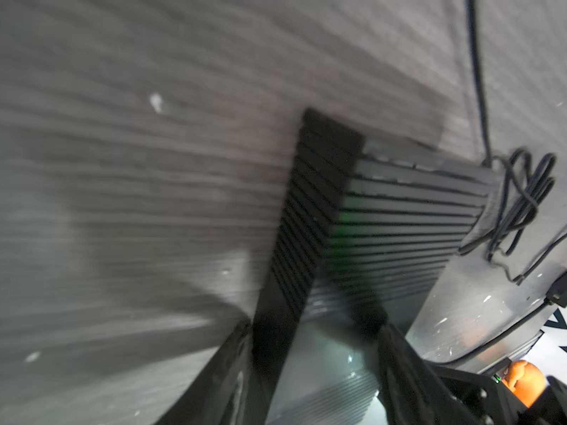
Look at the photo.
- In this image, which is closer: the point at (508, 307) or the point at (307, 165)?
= point at (307, 165)
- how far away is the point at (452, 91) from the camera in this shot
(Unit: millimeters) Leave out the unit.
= 83
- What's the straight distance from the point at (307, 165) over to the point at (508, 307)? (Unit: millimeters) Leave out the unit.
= 382
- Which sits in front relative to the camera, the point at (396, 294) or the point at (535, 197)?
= point at (396, 294)
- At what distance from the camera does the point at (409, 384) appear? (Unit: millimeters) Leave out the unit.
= 64
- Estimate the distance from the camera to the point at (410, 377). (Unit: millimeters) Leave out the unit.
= 64
